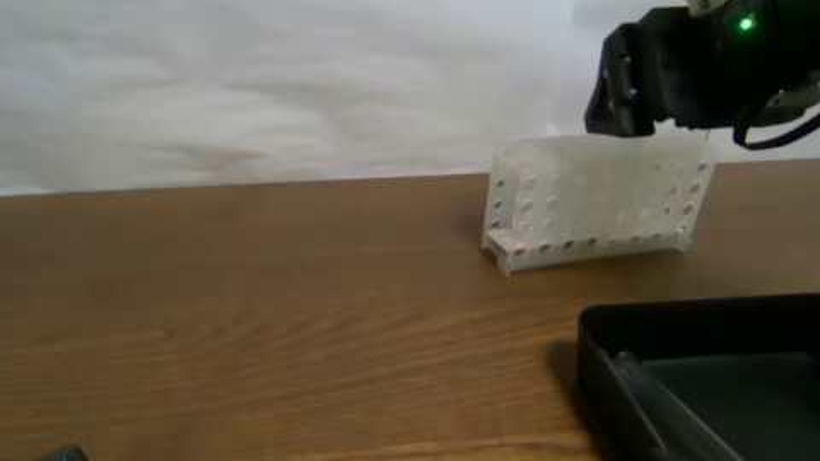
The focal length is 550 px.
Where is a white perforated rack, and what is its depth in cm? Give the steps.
Pixel: (595, 197)
Edge pixels: (486, 210), (710, 180)
Size in pixels = sqrt((710 - 486)**2 + (210 - 180)**2) = 226 px
Actual size ~ 18.8 cm
Distance = focal length * actual size / size in pixels = 550 * 18.8 / 226 = 45.8 cm
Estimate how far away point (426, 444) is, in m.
0.309
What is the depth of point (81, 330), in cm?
39.9
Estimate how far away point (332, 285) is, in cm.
44.6
